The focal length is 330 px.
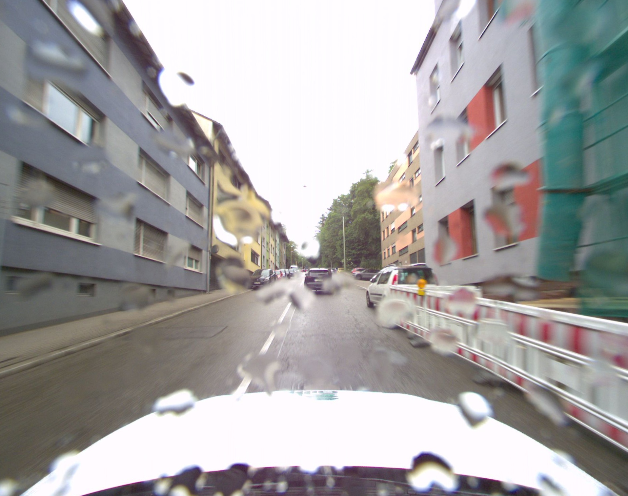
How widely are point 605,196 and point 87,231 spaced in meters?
13.2

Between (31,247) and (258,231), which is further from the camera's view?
(258,231)

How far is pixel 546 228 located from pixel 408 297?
9.39 ft

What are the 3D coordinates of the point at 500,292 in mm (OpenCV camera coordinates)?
(5312, 1264, 9473)

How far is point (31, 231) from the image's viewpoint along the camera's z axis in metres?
7.67

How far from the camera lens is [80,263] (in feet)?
30.4

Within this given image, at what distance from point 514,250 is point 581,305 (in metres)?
3.32

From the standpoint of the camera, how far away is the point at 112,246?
10.8m

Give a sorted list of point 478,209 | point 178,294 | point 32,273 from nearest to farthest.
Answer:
point 32,273 → point 478,209 → point 178,294

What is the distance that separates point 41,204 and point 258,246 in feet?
106

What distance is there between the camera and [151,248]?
1407 cm

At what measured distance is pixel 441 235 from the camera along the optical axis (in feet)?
43.6

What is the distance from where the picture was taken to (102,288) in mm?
10343

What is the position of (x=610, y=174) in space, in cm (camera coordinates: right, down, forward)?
(448, -108, 516)

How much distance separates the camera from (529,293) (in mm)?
8218

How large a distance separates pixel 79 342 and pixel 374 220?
5119cm

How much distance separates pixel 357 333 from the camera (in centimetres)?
766

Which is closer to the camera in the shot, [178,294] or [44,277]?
[44,277]

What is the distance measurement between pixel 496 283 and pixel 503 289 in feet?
1.36

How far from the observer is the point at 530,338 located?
366 cm

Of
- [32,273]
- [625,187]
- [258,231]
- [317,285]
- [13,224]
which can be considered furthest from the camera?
[258,231]

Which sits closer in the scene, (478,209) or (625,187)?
(625,187)

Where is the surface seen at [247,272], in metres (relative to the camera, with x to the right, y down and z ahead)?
(-7.02, 2.64, 34.25)
